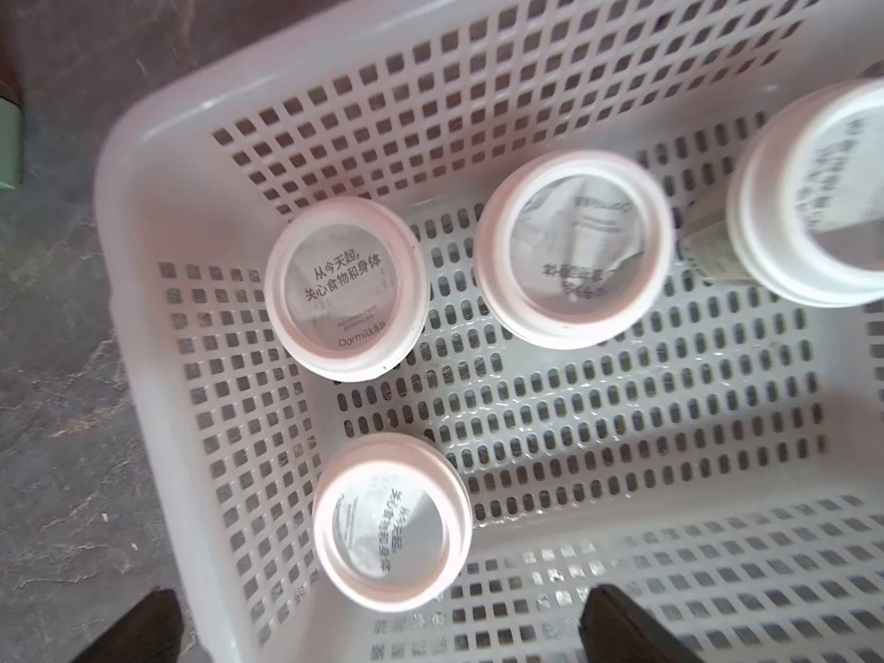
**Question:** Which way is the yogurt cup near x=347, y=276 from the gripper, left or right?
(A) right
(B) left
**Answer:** (B) left

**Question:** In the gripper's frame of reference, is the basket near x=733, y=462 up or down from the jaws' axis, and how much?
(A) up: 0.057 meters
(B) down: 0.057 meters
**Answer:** (B) down: 0.057 meters

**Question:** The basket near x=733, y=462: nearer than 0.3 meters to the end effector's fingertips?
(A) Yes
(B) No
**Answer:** (A) Yes

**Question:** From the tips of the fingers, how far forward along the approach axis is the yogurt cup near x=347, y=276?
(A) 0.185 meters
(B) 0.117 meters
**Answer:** (B) 0.117 meters

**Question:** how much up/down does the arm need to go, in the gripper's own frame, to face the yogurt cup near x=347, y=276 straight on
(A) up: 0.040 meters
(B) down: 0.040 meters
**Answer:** (A) up: 0.040 meters

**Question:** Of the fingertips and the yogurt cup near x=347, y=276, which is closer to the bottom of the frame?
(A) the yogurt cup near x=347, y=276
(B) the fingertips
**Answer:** (B) the fingertips

